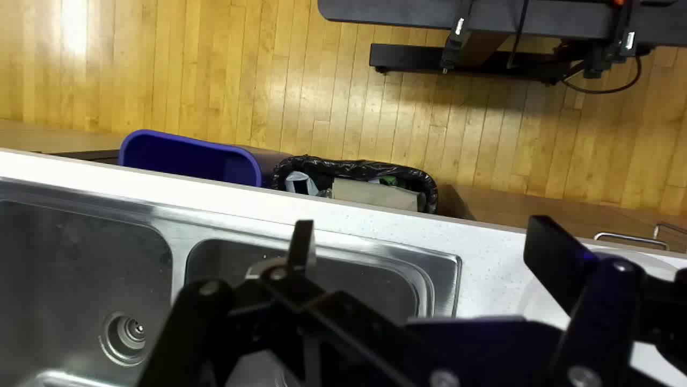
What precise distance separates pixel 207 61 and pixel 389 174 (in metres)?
0.905

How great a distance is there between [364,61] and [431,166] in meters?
0.420

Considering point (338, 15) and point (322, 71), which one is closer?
point (338, 15)

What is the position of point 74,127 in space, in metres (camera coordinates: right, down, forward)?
(-1.070, -0.263, 1.554)

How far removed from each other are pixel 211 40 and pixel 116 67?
40.1cm

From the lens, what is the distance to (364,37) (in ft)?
4.289

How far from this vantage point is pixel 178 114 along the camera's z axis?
1470 millimetres

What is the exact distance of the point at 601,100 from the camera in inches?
47.68

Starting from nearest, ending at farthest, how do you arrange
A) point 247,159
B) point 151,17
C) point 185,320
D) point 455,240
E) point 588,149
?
point 185,320
point 455,240
point 247,159
point 588,149
point 151,17

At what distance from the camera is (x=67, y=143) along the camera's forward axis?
43.69 inches

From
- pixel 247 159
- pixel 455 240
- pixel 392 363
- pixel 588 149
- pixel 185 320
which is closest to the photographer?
pixel 392 363

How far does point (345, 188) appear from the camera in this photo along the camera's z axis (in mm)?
929

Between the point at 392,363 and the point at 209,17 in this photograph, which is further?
the point at 209,17

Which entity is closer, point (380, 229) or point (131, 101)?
point (380, 229)

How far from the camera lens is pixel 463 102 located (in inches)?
50.54

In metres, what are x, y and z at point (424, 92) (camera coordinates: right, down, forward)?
(0.260, -0.334, 1.301)

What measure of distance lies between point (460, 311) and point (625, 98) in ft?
3.491

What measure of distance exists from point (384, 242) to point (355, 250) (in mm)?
43

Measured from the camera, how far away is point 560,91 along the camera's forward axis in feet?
4.027

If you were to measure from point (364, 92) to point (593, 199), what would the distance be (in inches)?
32.19

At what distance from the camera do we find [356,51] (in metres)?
1.319

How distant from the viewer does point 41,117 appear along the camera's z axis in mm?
1573

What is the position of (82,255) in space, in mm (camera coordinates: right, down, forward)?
(-503, 118, 751)
